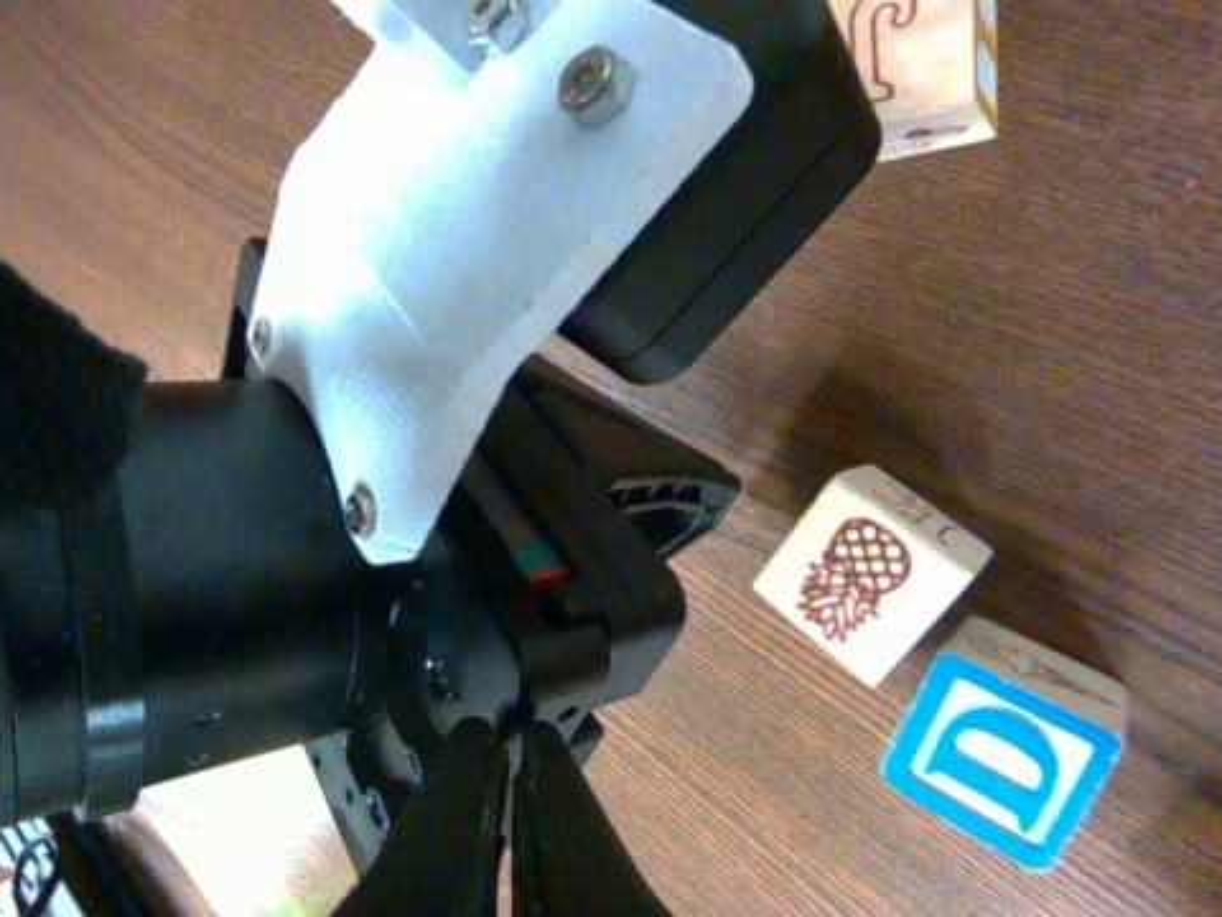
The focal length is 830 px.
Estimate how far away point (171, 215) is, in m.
0.341
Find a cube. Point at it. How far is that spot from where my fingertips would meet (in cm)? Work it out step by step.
Where the fingertips would meet: at (500, 759), depth ≈ 9.5 cm
Cube: at (1009, 742), depth ≈ 14.3 cm
Forward = object depth - fingertip depth = 14.3 - 9.5 = 4.8 cm
Right of the fingertips ≈ 8.9 cm
Down from the fingertips ≈ 1.5 cm
Straight-line distance = √(forward² + right² + down²) = √(4.8² + 8.9² + 1.5²) = 10.2 cm
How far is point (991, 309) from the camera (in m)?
0.167
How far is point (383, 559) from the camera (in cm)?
10.9
